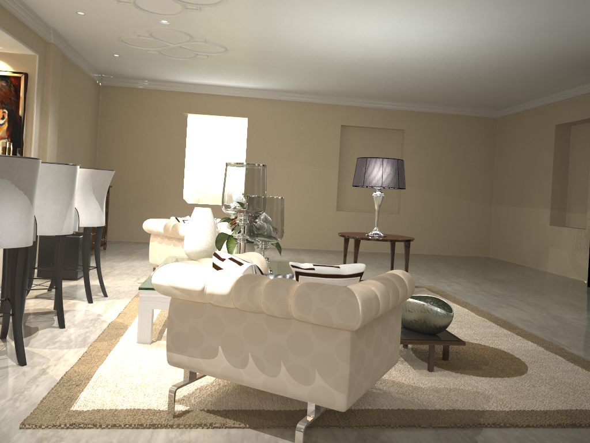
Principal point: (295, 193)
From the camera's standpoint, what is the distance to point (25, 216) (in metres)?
2.33

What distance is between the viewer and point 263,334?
5.75 feet

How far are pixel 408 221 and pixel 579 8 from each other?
15.1ft

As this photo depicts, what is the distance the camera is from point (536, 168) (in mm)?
7117

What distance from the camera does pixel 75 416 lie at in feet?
5.91

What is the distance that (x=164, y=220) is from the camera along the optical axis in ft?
14.2

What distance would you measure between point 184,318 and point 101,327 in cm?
132

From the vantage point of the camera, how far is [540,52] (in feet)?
16.5

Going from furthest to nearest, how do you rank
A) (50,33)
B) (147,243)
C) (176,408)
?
(147,243) → (50,33) → (176,408)

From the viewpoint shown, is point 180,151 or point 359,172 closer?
point 359,172

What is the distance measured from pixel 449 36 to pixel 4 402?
4.36m

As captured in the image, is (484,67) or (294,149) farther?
(294,149)

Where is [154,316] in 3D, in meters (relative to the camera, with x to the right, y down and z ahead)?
(-0.89, 0.78, 3.24)

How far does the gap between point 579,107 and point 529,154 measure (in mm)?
1150

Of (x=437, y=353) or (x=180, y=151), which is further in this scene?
(x=180, y=151)

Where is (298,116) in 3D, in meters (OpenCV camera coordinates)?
(0.05, -1.18, 7.82)

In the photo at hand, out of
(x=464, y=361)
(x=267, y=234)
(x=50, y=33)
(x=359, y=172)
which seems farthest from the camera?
(x=50, y=33)

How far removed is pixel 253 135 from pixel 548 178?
4180 mm

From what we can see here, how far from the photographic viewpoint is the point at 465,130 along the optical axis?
8.17 m

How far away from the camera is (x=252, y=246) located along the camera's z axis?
3547mm

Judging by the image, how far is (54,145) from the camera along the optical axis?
549 cm

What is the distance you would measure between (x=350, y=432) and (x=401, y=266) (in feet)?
15.7

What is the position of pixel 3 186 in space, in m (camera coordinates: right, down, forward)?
(-1.27, -0.03, 2.22)
